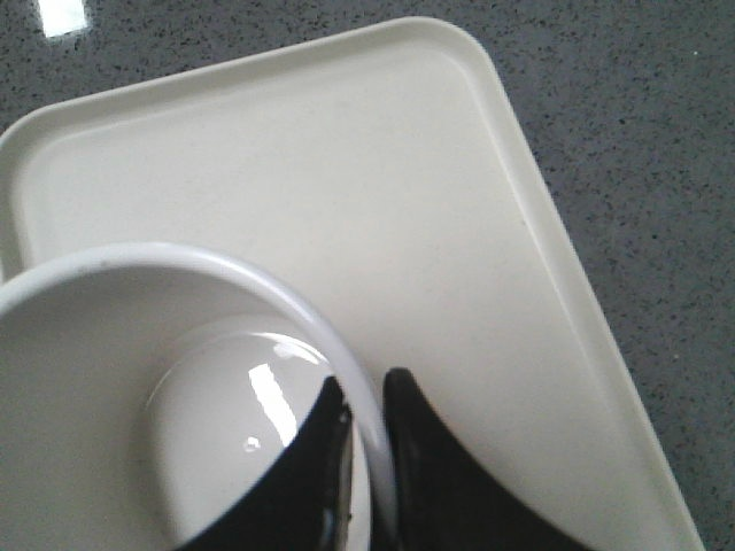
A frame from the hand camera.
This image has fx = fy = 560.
<question>distance camera pixel (497, 355)
Give it in mm. Number only.</question>
<answer>234</answer>
<question>farther from camera: pixel (379, 293) or pixel (563, 60)?</question>
<answer>pixel (563, 60)</answer>
<question>What's the camera's distance to pixel (644, 179) in mm? Number only.</question>
<answer>262</answer>
<question>Is pixel (509, 339) in excess of 400 mm from the lens?</question>
<answer>no</answer>
<question>Please tell me the depth of pixel (583, 300) as seen from the camera. Give it in mm. Number only.</question>
<answer>236</answer>
<question>How much distance separates the camera from pixel (453, 308) in mm? Number only.</question>
<answer>238</answer>
